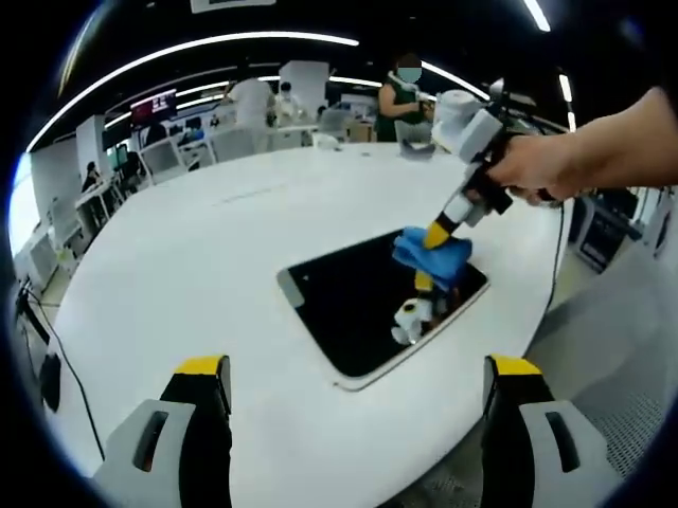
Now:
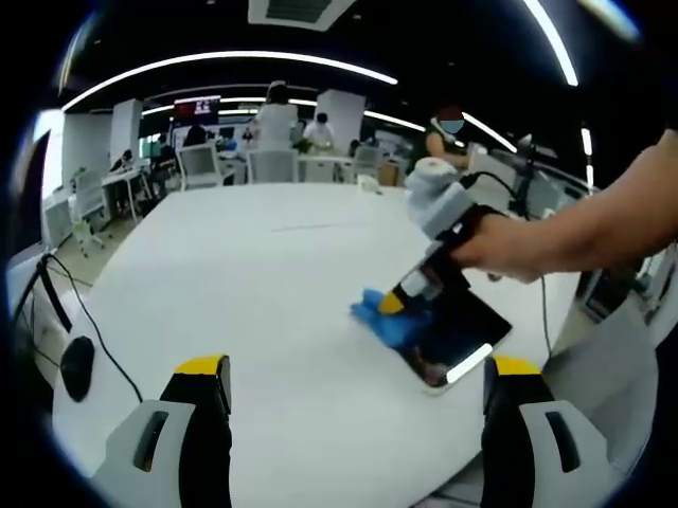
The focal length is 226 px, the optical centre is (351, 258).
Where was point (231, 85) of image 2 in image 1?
[187, 76]
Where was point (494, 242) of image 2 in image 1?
moved
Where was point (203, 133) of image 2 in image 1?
[163, 130]
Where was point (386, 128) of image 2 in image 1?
[353, 91]
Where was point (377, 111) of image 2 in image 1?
[342, 75]
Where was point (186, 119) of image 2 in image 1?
[145, 120]
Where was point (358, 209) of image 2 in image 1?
[309, 167]
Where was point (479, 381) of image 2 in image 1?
[434, 363]
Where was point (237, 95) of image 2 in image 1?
[195, 85]
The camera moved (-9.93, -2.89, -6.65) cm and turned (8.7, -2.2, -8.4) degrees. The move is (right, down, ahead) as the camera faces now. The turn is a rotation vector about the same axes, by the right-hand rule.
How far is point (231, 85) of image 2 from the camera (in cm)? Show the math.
Match in image 1: (187, 76)
Lens distortion: too large to triangulate
Estimated depth: about 352.1 cm
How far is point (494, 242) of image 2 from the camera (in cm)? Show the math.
Match in image 1: it moved, so can't triangulate
Estimated depth: about 18.5 cm
